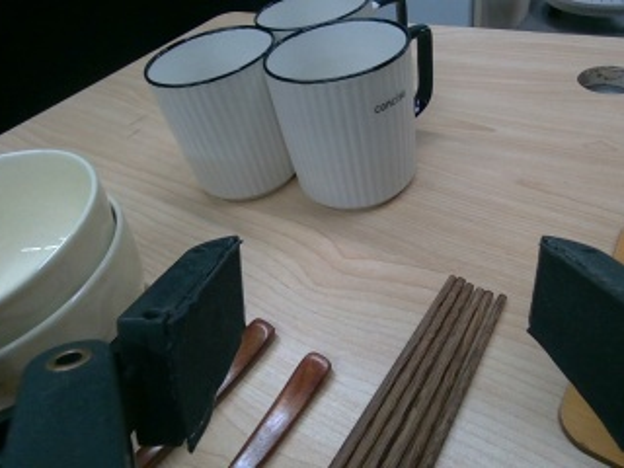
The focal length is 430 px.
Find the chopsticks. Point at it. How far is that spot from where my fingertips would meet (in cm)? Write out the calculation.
Where the fingertips would meet: pixel (384, 258), depth ≈ 11.2 cm
Chopsticks: pixel (428, 381), depth ≈ 19.3 cm
Forward = object depth - fingertip depth = 19.3 - 11.2 = 8.1 cm
Right of the fingertips ≈ 2.6 cm
Down from the fingertips ≈ 6.1 cm
Total distance = sqrt(forward^2 + right^2 + down^2) = sqrt(8.1^2 + 2.6^2 + 6.1^2) = 10.5 cm
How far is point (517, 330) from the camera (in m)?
0.207
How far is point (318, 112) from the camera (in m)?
0.229
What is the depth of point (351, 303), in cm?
23.4
